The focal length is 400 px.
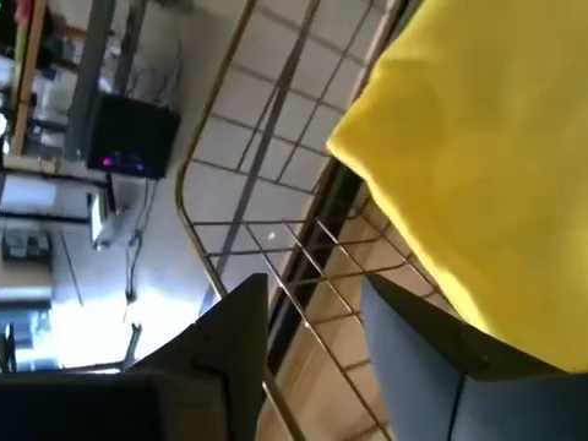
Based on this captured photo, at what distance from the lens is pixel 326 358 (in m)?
0.304

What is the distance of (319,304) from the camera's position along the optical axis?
0.316 metres

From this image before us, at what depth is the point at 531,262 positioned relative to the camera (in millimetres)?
177

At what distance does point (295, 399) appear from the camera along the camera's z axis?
32.3cm

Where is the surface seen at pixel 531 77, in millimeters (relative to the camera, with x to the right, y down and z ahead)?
(106, -64, 179)

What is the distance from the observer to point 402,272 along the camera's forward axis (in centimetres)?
26.1

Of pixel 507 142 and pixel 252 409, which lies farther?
pixel 507 142

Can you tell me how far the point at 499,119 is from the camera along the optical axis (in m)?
0.187

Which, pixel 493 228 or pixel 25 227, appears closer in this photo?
pixel 493 228

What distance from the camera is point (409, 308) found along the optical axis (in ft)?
0.271

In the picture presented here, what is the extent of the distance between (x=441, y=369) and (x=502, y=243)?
0.454 ft

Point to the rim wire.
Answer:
[300,276]

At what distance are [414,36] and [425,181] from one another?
0.071m

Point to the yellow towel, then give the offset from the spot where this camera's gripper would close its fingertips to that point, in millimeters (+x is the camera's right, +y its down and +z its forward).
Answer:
[527, 159], offset (98, -47, 72)

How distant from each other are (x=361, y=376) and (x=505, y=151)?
0.175 m

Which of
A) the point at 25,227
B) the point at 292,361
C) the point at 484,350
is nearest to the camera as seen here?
the point at 484,350

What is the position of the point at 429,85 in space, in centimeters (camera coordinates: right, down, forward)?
(6.6, -6.6, 19.5)

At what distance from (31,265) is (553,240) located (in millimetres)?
4806

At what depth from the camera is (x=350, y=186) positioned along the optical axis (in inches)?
11.84
